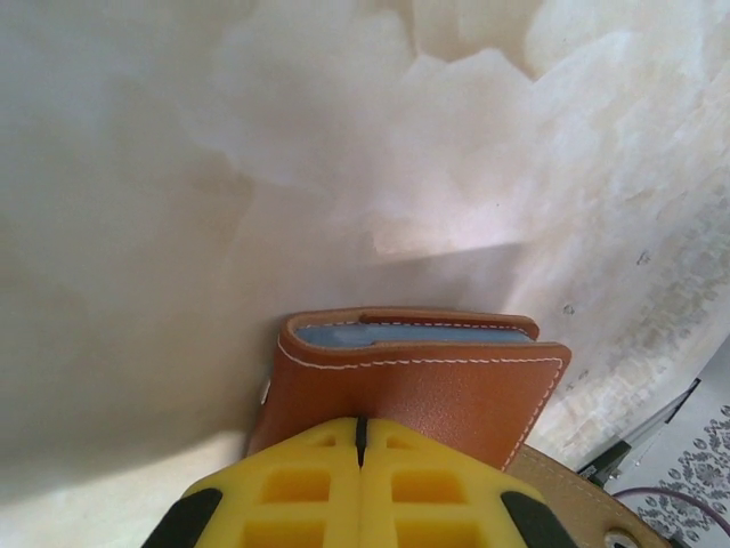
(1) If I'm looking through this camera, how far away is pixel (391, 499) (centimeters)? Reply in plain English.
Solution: Approximately 6.2 cm.
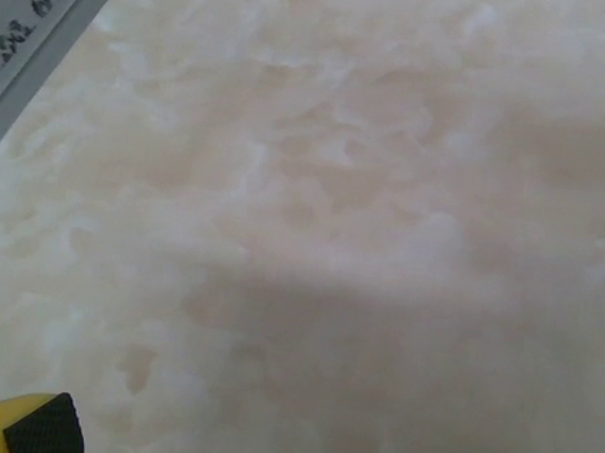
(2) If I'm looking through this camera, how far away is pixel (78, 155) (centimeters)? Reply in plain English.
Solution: Approximately 22.3 cm.
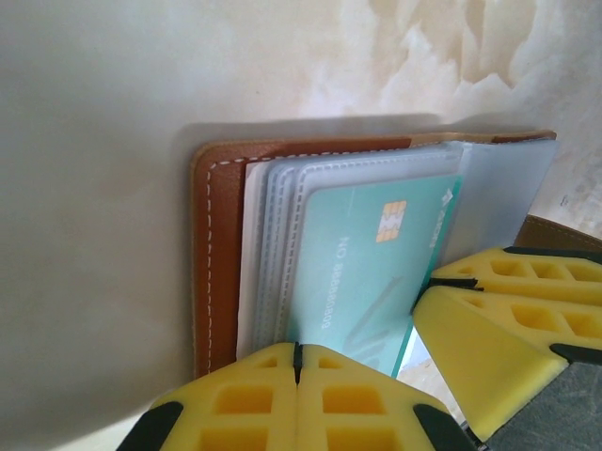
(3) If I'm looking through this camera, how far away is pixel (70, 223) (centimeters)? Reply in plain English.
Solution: Approximately 5.8 cm.
